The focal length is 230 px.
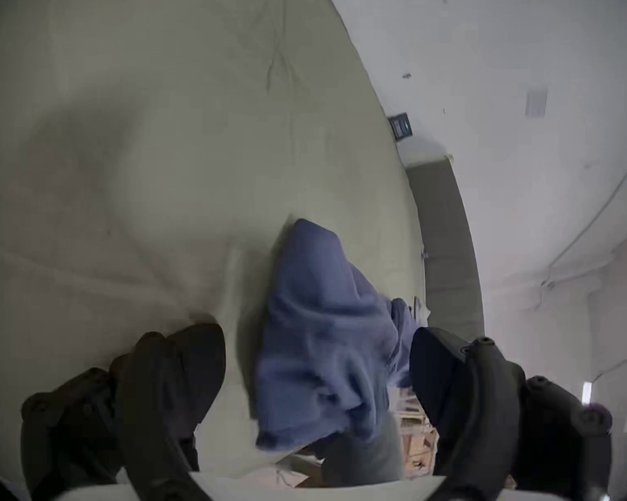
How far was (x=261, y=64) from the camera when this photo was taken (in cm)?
13.6

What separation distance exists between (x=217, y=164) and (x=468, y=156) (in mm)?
1665

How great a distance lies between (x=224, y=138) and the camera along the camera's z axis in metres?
0.106

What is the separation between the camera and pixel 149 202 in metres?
0.073

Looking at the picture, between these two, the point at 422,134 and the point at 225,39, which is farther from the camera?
the point at 422,134

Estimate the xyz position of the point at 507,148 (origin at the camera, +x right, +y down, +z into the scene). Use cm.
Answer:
(130.1, -64.9, 109.6)

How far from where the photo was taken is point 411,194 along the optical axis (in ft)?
3.840

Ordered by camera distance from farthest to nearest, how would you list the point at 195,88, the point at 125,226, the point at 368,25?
the point at 368,25
the point at 195,88
the point at 125,226

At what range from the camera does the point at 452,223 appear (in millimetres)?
1067

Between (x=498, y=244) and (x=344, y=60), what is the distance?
264.4 centimetres

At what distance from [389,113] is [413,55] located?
0.364 meters

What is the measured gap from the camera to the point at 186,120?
0.084 meters

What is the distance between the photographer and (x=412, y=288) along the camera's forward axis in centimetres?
81.9

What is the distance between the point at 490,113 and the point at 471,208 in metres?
0.955

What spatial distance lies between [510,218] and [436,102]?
5.035 ft

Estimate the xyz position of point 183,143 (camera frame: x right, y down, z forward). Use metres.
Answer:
(-0.057, -0.045, 0.084)

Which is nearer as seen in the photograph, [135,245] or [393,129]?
[135,245]

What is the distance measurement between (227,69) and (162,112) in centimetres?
6.0

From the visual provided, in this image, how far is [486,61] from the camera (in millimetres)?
643

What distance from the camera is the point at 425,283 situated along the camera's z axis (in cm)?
101.4

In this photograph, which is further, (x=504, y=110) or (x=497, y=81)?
(x=504, y=110)

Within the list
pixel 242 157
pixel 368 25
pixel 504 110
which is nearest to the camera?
pixel 242 157

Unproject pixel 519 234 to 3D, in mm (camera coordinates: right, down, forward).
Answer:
(2234, -116, 1870)
